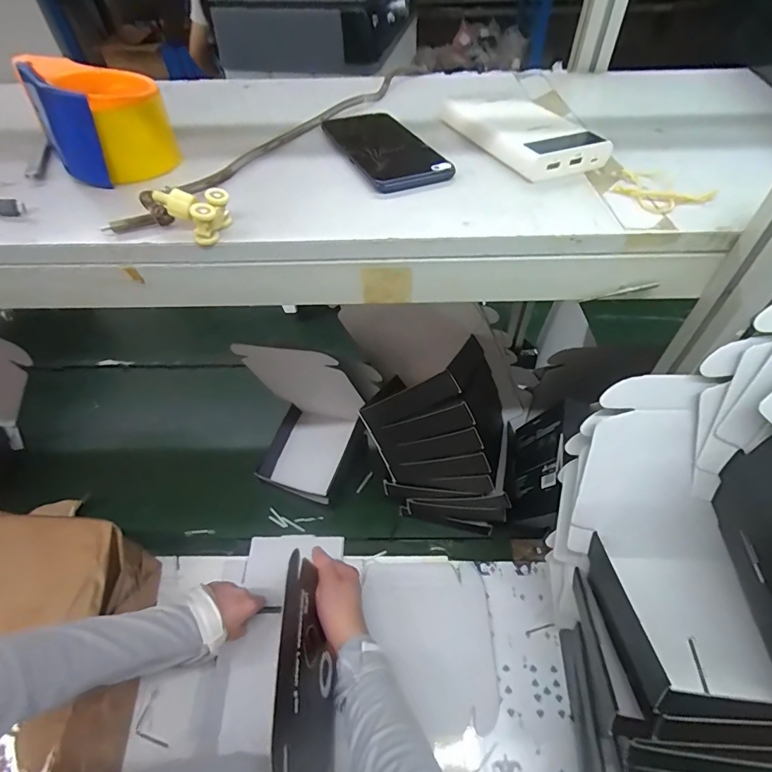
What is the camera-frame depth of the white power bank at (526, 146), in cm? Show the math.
Edge pixels: (448, 100), (591, 170)
Actual size across the view: about 14.6 cm
Size in the image = sqrt((591 - 448)^2 + (170 - 100)^2) = 159 px
Focal length: about 440 px
Depth = focal length * actual size / size in the image = 440 * 14.6 / 159 = 40.4 cm
